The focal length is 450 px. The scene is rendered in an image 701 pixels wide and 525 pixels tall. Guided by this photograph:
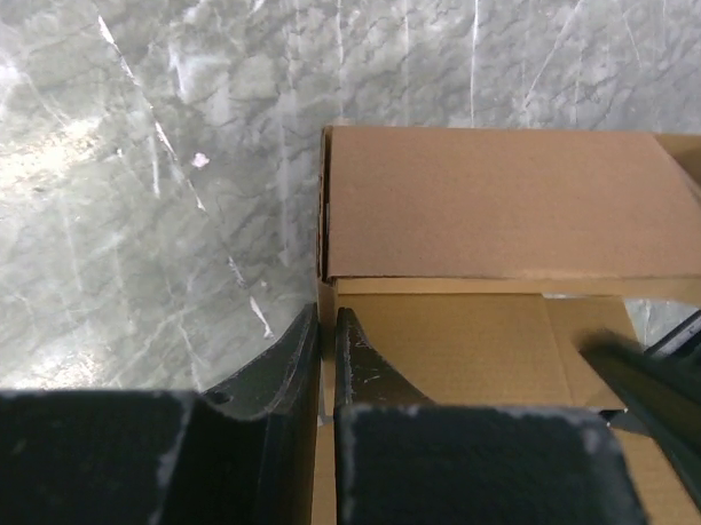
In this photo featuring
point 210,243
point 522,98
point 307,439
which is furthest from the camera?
point 522,98

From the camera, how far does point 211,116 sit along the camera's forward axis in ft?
0.61

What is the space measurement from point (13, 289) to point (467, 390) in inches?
7.40

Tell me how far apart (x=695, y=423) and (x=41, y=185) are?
217 millimetres

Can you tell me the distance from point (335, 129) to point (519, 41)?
0.518 ft

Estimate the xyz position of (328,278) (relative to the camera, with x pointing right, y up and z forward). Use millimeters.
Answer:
(-5, -4, 110)

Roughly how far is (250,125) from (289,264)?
0.07 metres

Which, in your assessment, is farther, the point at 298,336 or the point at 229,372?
the point at 229,372

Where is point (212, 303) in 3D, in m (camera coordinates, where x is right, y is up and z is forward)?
(-0.062, -0.019, 0.201)

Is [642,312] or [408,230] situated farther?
[642,312]

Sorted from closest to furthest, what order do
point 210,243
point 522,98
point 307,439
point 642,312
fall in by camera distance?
point 307,439, point 210,243, point 522,98, point 642,312

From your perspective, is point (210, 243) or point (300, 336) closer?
point (300, 336)

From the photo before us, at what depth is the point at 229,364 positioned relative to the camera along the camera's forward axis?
8.28 inches

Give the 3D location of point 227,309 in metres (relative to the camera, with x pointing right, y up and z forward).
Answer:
(-0.056, -0.021, 0.205)

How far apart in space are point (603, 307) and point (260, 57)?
19.6 centimetres

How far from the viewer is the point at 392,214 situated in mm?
119

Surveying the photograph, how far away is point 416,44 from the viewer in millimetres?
215

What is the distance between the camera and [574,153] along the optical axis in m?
0.13

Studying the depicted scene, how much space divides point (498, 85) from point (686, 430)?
189 mm

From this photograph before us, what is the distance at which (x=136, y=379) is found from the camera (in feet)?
0.64

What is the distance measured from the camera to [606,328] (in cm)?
21.2

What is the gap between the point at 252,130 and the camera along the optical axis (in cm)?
19.3

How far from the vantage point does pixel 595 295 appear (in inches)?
8.63
